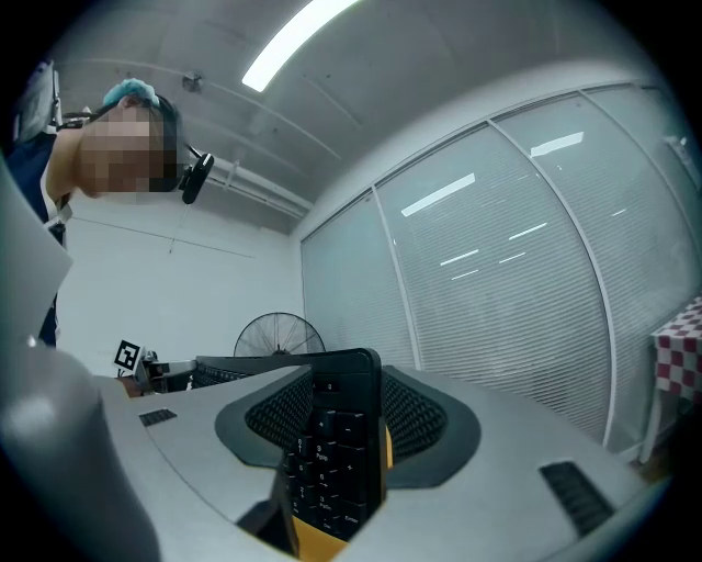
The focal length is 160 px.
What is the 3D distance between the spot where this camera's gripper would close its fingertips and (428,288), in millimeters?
952

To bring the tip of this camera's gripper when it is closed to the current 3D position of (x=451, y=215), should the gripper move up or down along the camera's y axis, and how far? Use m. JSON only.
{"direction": "up", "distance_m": 0.463}

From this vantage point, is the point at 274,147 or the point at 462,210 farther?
the point at 274,147

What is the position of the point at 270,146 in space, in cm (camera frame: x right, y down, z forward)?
(-98.7, -168.7, 159.1)

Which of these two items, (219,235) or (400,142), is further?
(219,235)

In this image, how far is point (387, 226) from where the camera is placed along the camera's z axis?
117.2 centimetres

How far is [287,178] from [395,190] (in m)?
1.62

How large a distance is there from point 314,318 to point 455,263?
50.43 inches

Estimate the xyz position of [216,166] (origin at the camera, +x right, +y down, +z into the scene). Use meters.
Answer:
(-1.160, -1.013, 1.026)

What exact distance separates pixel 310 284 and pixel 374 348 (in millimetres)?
922

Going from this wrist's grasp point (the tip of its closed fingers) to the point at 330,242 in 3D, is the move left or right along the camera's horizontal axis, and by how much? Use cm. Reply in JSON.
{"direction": "left", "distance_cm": 18.4}

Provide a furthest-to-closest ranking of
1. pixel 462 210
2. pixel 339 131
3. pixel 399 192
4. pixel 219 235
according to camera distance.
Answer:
pixel 339 131 > pixel 219 235 > pixel 399 192 > pixel 462 210

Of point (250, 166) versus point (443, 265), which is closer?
point (443, 265)

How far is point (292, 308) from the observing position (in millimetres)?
1670

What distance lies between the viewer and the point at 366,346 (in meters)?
1.15

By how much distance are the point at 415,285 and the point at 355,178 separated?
1.20 meters

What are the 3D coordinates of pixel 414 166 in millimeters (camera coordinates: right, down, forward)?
(489, -898, 1076)

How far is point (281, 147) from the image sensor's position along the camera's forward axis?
64.86 inches

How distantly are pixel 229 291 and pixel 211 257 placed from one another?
364 mm

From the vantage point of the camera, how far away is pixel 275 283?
5.370 ft

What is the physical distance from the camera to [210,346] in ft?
3.39

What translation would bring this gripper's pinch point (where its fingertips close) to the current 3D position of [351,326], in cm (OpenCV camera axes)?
(1.6, 28.7, 116.4)

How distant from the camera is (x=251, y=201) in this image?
1.71 meters

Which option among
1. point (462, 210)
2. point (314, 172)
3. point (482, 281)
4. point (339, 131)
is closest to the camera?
point (482, 281)

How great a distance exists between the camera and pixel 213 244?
1.28 meters

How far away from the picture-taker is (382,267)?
1.16 m

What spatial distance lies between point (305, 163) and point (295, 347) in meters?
2.26
